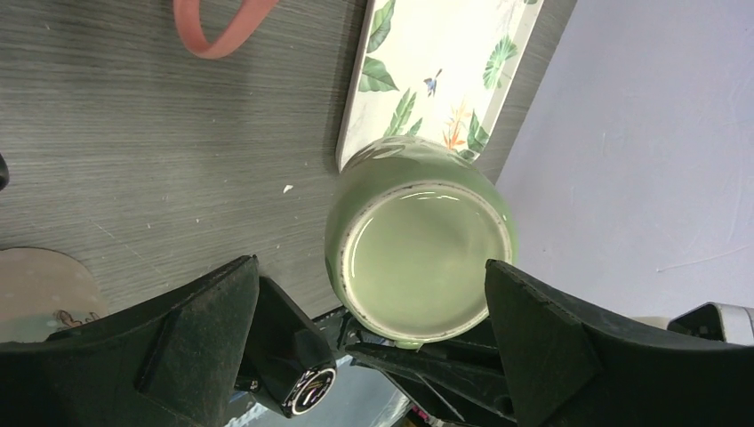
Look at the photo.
pointing line of jaws within 5 centimetres of the leaf-print tray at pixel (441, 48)

No

Please find the distance between the pink mug and the gripper's fingertips. Round it. Tell me briefly.

Roughly 13 centimetres.

What forward distance along the gripper's axis separates the fingertips from the leaf-print tray? Round it. Answer in a sentence.

The leaf-print tray is 31 centimetres ahead.

